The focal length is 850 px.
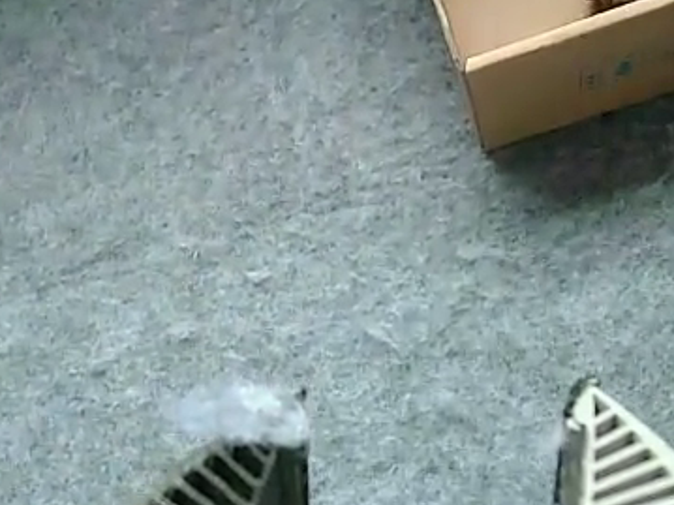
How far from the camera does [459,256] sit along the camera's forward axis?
10.78 inches

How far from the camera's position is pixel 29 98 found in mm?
352

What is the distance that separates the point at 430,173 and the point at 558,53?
0.065 meters

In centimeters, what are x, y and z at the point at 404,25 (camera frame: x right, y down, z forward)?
(2.5, -8.2, 31.2)

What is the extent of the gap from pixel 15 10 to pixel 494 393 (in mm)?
264

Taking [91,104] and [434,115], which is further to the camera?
[91,104]

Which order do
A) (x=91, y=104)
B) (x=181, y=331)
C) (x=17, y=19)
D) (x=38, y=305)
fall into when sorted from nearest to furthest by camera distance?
(x=181, y=331) < (x=38, y=305) < (x=91, y=104) < (x=17, y=19)

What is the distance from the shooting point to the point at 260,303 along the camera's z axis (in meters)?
0.289

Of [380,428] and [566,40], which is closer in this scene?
[566,40]

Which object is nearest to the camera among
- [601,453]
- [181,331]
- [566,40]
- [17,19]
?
[601,453]

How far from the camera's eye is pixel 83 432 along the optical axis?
0.955 feet

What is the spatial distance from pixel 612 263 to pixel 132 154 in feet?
0.594

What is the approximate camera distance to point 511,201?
0.275 m

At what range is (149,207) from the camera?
31.6 cm

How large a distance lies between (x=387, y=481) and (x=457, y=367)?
41 mm

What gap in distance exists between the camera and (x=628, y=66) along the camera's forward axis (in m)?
0.251

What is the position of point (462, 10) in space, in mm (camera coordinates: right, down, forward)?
(45, -85, 304)

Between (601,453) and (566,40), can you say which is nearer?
(601,453)

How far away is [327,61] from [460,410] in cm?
13.9

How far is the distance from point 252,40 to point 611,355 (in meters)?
0.178

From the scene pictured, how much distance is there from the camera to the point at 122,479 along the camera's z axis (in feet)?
0.922

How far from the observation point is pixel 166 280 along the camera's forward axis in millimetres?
303

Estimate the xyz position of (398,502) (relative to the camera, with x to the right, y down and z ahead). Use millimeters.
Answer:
(19, 75, 252)
